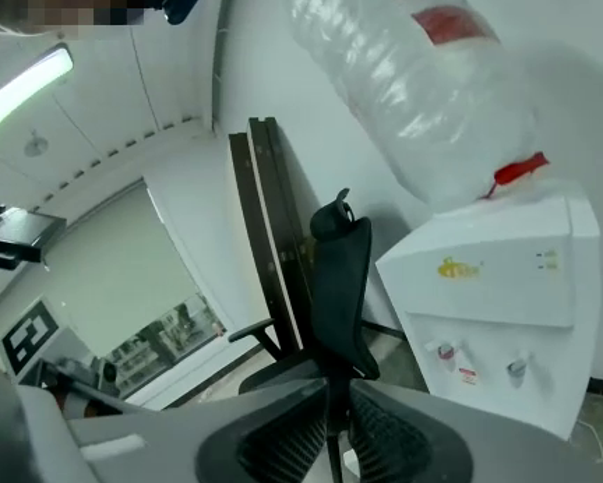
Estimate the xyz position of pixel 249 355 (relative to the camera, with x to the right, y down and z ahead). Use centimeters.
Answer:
(-69.9, 138.6, 240.1)

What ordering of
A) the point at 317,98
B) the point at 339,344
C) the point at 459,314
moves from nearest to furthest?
the point at 459,314 → the point at 339,344 → the point at 317,98

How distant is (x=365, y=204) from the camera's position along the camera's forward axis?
3.150 feet

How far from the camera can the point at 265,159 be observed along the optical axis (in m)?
1.264

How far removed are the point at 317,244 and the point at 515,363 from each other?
3.126ft

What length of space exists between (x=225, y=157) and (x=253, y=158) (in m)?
1.503

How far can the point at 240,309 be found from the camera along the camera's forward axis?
234.8 cm

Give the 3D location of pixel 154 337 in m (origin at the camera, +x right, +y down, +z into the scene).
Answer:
(-1.800, 1.045, 2.165)

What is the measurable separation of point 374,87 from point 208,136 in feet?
9.160

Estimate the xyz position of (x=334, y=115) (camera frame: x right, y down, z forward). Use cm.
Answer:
(12.7, -56.7, 88.8)

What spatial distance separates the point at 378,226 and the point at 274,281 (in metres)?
0.685

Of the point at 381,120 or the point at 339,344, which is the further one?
the point at 339,344

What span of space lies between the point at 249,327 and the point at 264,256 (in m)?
0.436

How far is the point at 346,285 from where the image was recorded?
0.725 metres

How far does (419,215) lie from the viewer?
28.15 inches

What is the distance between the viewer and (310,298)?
1.230m

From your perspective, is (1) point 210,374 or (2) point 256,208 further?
(1) point 210,374

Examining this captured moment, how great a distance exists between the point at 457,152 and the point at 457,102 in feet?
0.192

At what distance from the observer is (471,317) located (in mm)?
187

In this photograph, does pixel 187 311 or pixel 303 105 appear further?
pixel 187 311

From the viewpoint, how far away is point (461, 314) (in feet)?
0.654

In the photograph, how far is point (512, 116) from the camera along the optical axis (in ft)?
0.468

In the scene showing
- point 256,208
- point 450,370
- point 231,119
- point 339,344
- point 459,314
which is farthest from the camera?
point 231,119
